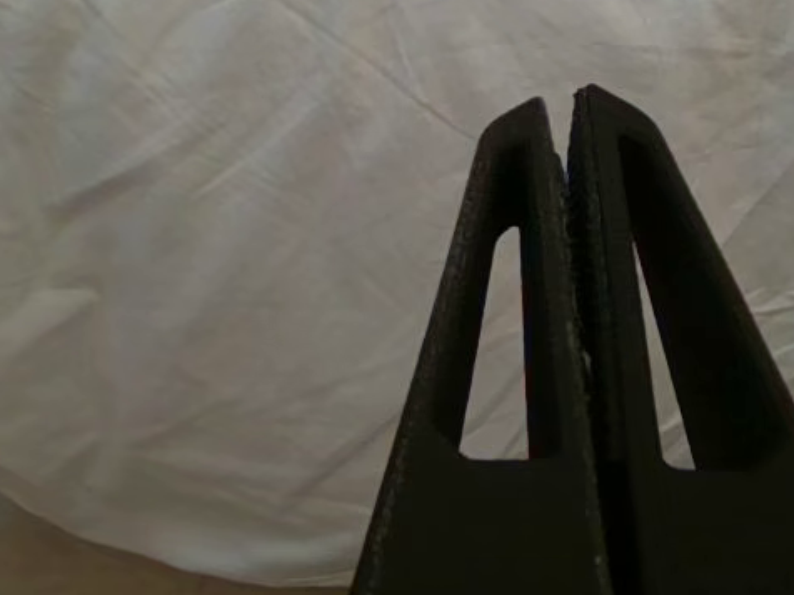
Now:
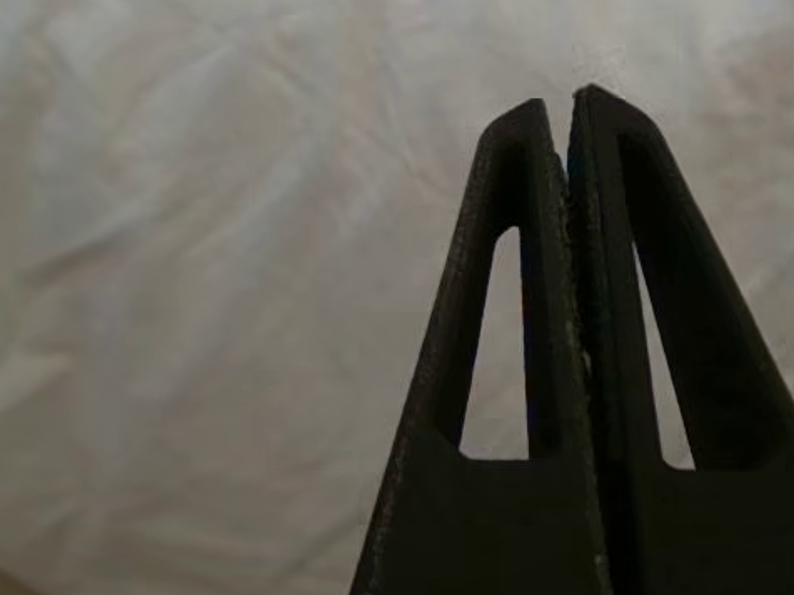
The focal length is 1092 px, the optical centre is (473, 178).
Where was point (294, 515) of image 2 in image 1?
[306, 438]
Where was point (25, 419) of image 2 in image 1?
[51, 350]
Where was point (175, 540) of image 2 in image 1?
[193, 467]
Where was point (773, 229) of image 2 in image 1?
[757, 157]
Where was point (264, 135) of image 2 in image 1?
[280, 71]
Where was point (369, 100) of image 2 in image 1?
[379, 37]
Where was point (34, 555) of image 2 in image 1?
[56, 487]
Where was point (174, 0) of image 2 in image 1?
out of view
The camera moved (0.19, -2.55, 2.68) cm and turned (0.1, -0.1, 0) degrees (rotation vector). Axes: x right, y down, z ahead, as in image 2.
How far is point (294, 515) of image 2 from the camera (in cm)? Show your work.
Same point in image 1: (306, 438)
Lens distortion: small
With the camera's turn undone = (306, 438) rotated by (-0.1, 0.1, 0) degrees = (308, 440)
Disparity in y = 440 - 515 = -75 px
Pixels from centre = 440 - 178 = 262 px
Depth = (focal length · move down - pixels from centre · move ahead) / disparity = (1092 · (-2.55) - 262 · 2.68) / (-75) = (-2784.6 - 702.16) / (-75) = -3486.76 / (-75) = 46.5 cm
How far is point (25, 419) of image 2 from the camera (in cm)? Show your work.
Same point in image 1: (51, 350)
Lens distortion: small
With the camera's turn undone = (51, 350) rotated by (-0.1, 0.1, 0) degrees = (53, 352)
Disparity in y = 352 - 419 = -67 px
Pixels from centre = 352 - 178 = 174 px
Depth = (focal length · move down - pixels from centre · move ahead) / disparity = (1092 · (-2.55) - 174 · 2.68) / (-67) = (-2784.6 - 466.32) / (-67) = -3250.92 / (-67) = 48.5 cm
